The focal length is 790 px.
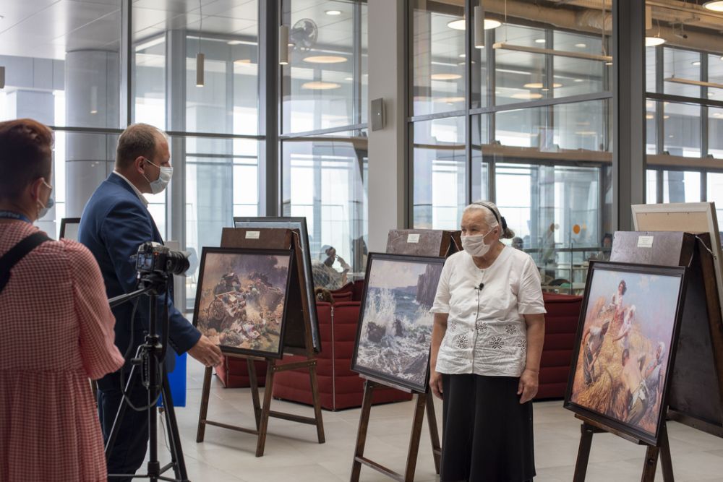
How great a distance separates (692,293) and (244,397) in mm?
4130

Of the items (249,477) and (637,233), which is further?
(249,477)

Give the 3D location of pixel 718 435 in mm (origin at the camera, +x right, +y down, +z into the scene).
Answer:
(1381, 753, 3076)

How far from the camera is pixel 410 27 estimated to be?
27.5ft

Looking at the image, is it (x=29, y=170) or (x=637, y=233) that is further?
(x=637, y=233)

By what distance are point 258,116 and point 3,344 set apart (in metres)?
8.97

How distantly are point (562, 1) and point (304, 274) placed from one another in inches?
137

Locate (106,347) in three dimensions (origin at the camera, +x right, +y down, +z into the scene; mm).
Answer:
(-664, 277, 2070)

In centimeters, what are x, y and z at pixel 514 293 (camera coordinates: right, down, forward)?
(65, 22, 336)

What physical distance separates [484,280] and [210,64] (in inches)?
310

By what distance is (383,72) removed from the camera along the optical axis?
8516 millimetres

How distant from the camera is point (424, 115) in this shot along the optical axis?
321 inches

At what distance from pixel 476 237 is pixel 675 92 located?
3.46 metres

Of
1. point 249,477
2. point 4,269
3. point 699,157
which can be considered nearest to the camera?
point 4,269

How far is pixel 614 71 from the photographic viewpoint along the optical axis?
6164 millimetres

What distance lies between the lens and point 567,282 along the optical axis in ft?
22.1

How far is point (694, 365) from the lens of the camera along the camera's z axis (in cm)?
320

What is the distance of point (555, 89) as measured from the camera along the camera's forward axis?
677 cm

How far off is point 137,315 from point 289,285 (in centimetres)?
189

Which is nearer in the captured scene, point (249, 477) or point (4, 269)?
point (4, 269)

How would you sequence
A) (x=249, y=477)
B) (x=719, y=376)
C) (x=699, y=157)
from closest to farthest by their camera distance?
(x=719, y=376) → (x=249, y=477) → (x=699, y=157)

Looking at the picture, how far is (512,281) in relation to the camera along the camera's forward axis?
11.0 feet

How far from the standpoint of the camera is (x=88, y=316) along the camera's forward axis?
2.02 meters
